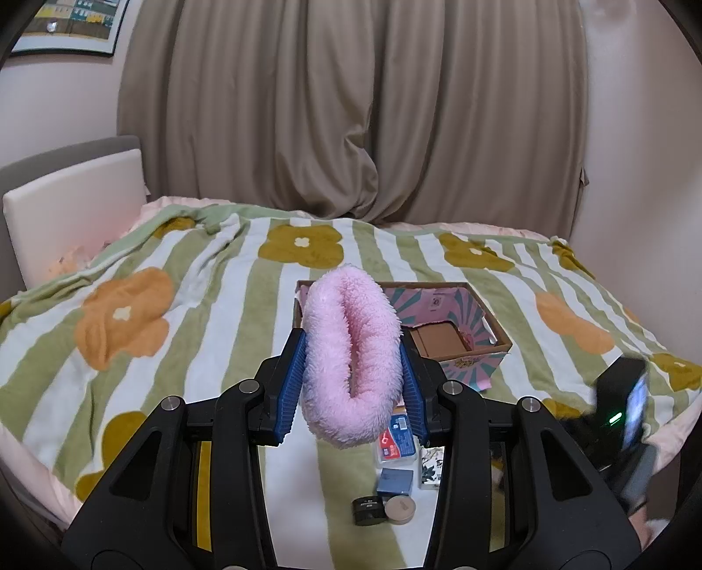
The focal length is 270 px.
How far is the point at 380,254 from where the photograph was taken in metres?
0.797

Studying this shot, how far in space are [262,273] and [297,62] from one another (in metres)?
0.786

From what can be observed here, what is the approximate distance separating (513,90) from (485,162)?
0.383 m

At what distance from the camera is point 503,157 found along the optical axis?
997mm

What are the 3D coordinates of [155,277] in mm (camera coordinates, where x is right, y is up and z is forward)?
(-444, -23, 496)

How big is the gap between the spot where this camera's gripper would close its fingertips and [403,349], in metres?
0.035

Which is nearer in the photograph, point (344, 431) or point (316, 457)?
point (344, 431)

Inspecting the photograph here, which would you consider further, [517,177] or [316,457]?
[517,177]

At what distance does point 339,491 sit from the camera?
242 millimetres

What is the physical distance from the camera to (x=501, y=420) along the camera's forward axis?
0.060 metres

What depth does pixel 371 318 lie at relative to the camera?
112mm

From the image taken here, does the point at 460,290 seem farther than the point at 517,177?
No

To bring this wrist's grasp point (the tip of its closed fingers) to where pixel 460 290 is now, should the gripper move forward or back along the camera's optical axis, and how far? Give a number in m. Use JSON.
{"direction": "forward", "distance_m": 0.354}

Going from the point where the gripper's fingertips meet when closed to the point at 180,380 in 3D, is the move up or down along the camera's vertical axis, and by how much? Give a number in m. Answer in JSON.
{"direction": "down", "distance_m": 0.147}

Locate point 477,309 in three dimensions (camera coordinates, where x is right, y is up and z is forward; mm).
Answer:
(224, -76, 440)

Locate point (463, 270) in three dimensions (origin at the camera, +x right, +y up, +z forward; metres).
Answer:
(0.311, -0.008, 0.709)

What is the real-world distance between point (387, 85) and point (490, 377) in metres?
0.955

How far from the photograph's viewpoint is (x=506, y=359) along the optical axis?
0.448 m

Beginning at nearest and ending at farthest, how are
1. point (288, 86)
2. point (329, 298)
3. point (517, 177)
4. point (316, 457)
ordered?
point (329, 298), point (316, 457), point (288, 86), point (517, 177)

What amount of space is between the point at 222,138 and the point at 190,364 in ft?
2.931

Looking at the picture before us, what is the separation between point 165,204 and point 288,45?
758 mm

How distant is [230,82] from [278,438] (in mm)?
1156

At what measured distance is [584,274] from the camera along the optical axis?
743 millimetres

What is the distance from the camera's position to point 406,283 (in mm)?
465

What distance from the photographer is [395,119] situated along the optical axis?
0.875 metres

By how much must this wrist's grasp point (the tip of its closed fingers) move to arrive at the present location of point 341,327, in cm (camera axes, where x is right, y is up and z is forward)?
(-0.4, 1.0, -2.3)

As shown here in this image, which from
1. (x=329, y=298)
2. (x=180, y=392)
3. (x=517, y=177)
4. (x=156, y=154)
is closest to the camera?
(x=329, y=298)
